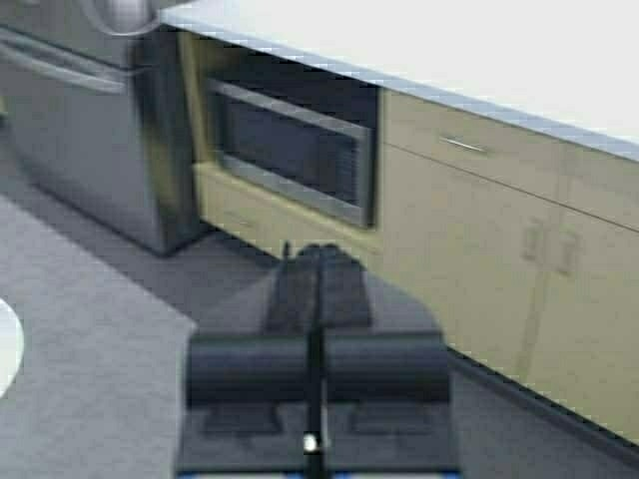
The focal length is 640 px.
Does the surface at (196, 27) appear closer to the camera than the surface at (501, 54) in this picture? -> no
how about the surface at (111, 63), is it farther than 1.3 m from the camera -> yes
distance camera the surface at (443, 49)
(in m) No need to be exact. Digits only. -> 1.6
